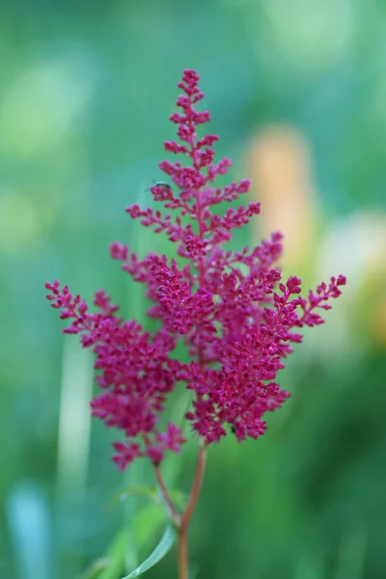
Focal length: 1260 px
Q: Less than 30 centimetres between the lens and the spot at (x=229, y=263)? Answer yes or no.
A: no
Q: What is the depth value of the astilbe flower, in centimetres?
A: 48.4
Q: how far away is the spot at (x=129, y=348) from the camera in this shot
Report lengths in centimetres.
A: 49.9
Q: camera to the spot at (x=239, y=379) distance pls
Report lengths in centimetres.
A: 48.3
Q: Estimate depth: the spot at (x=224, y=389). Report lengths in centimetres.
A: 47.9
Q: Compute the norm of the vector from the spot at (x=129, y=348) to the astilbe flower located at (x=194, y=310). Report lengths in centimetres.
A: 3.3
